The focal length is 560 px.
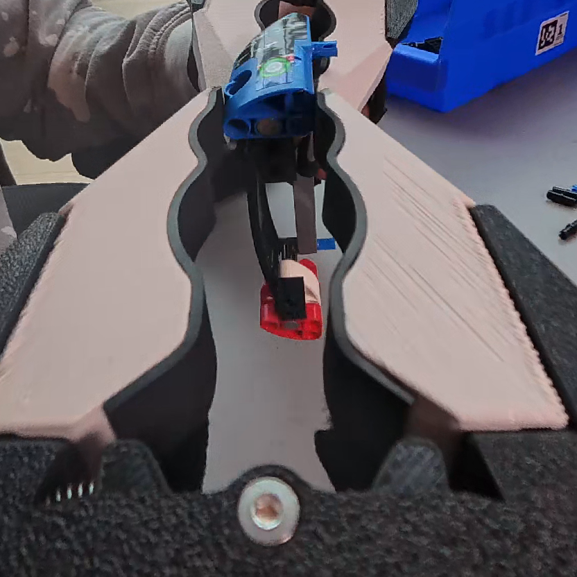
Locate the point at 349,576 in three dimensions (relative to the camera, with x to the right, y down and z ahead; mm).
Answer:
(5, 23, 55)

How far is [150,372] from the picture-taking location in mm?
72

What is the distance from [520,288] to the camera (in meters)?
0.083

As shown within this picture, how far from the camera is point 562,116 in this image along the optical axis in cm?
40.3

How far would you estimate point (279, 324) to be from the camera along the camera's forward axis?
15.9 centimetres

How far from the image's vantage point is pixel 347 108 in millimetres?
118

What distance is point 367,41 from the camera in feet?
0.581

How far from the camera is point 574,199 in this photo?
12.77 inches

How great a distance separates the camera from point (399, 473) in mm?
64

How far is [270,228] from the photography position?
153 mm
